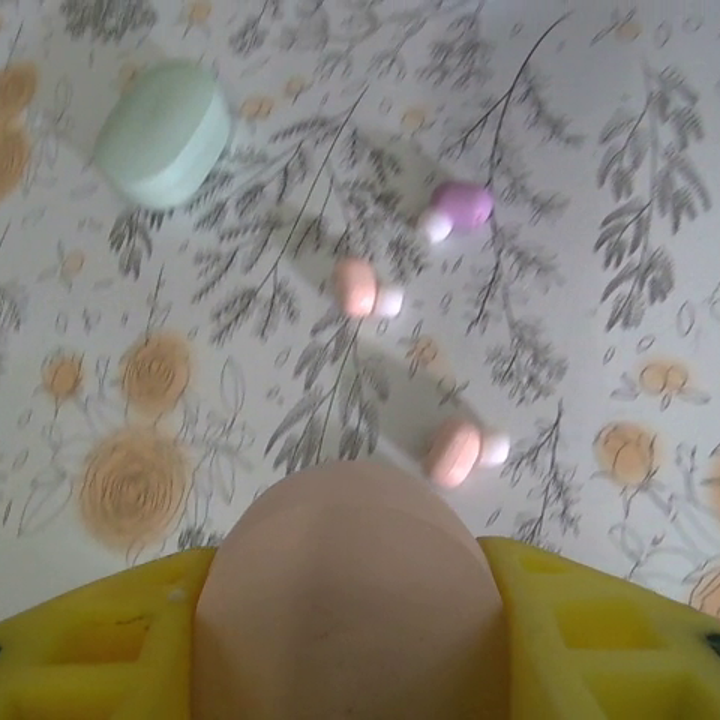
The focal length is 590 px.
| the mint case at column 165, row 132 real width | 4.3 centimeters |
| less depth (the pale pink pebble-shaped charging case at column 350, row 600 vs the mint case at column 165, row 132) | the pale pink pebble-shaped charging case |
